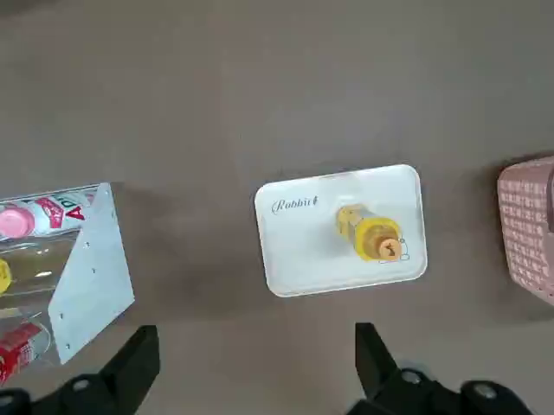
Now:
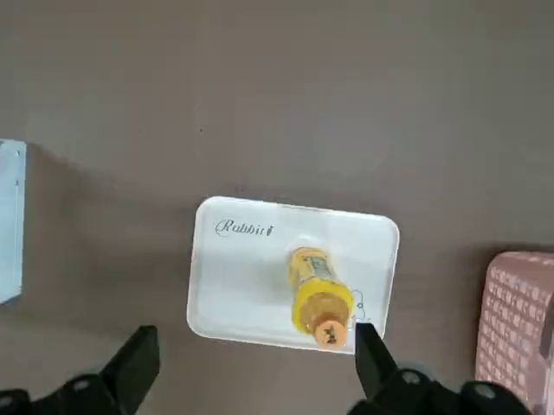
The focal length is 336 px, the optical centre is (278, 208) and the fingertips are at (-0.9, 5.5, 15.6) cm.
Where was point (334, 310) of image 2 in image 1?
[387, 234]
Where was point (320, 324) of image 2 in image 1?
[380, 244]
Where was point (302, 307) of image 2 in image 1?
[362, 241]
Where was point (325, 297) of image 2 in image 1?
[377, 228]
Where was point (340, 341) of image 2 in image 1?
[397, 253]
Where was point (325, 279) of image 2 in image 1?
[373, 217]
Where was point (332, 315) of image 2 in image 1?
[386, 237]
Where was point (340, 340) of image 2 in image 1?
[397, 252]
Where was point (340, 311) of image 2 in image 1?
[391, 234]
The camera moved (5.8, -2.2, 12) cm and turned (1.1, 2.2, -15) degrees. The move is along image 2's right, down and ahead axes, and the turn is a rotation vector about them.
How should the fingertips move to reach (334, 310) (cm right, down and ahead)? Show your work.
Same point in image 1: (387, 234)
Lens distortion: small
With the camera's turn undone = (387, 234) rotated by (-1.1, -2.2, 15) degrees = (362, 266)
Disparity in y = 266 - 310 = -44 px
Pixels from centre = 266 - 208 = 58 px
Depth = (focal length * move down - pixels from centre * move ahead) / disparity = (336 * (-2.2) - 58 * 12) / (-44) = (-739.2 - 696) / (-44) = -1435.2 / (-44) = 32.6 cm
Right of the camera = (x - centre x) * depth / focal length = (334 - 278) * 32.6 / 336 = 5.4 cm
Down from the camera = (y - centre y) * depth / focal length = (310 - 208) * 32.6 / 336 = 9.9 cm
Offset = (right, down, depth) - fingertips = (5.4, 9.9, 32.6) - (-0.9, 5.5, 15.6) = (6.3, 4.4, 17.0) cm
Is that point where the fingertips would close? no
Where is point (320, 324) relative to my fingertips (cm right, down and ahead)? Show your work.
Same point in image 1: (380, 244)
Lens distortion: small
With the camera's turn undone = (380, 244) rotated by (-1.1, -2.2, 15) degrees = (353, 273)
Disparity in y = 273 - 324 = -51 px
Pixels from centre = 273 - 208 = 65 px
Depth = (focal length * move down - pixels from centre * move ahead) / disparity = (336 * (-2.2) - 65 * 12) / (-51) = (-739.2 - 780) / (-51) = -1519.2 / (-51) = 29.8 cm
Right of the camera = (x - centre x) * depth / focal length = (320 - 278) * 29.8 / 336 = 3.7 cm
Down from the camera = (y - centre y) * depth / focal length = (324 - 208) * 29.8 / 336 = 10.3 cm
Offset = (right, down, depth) - fingertips = (3.7, 10.3, 29.8) - (-0.9, 5.5, 15.6) = (4.6, 4.8, 14.2) cm
Is that point where the fingertips would close? no
